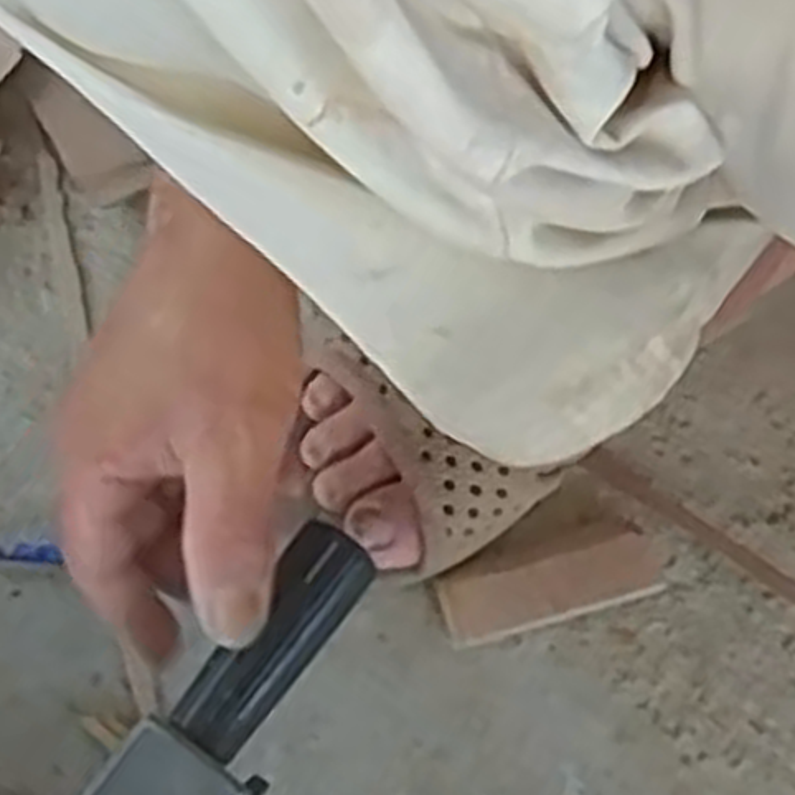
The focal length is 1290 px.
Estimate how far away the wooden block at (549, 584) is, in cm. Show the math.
Opposite edges: (441, 611), (661, 548)
Real size ≈ 9.0 cm
Size in pixels = √((661 - 441)² + (611 - 548)²) = 229 px
Distance from the camera = focal length · real size / size in pixels = 1290 · 9.0 / 229 = 50.7 cm
